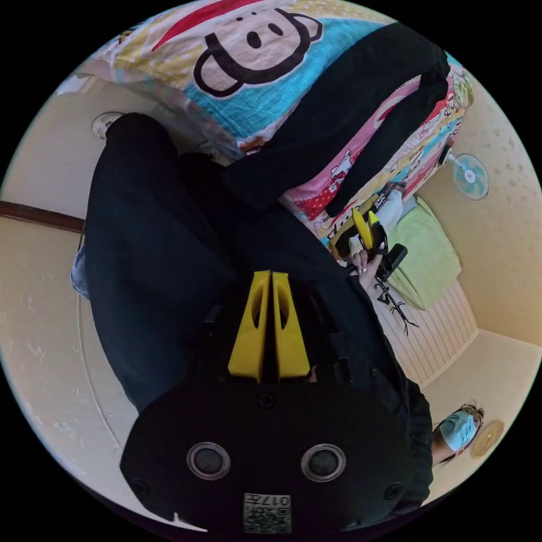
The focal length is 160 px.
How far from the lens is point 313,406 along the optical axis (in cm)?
4.4

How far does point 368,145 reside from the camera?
0.754 ft

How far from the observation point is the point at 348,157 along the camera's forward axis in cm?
24.2

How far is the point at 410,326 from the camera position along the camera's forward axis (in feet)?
4.509

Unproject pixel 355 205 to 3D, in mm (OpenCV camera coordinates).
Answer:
(276, -242, 477)

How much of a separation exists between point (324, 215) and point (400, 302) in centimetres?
167.9

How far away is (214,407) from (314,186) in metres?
0.319

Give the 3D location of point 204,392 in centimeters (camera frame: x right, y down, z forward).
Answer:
(-2.6, 4.3, 4.6)

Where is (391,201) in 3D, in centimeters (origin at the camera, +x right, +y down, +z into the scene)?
(42.1, -26.8, 44.7)

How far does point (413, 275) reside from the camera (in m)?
1.226

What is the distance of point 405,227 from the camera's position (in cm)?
121.5

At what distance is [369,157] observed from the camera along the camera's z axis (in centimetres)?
25.1

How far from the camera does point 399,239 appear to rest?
4.086 feet

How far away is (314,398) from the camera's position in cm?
4.6
